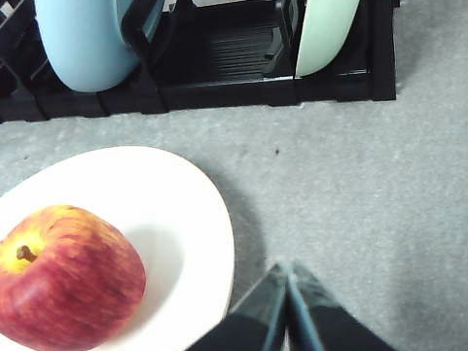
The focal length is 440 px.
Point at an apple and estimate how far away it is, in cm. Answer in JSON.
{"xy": [59, 280], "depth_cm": 19.9}
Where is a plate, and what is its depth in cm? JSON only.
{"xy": [188, 220], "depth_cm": 27.3}
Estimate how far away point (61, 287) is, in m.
0.199
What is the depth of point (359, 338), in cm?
8.6
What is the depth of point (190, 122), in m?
0.340
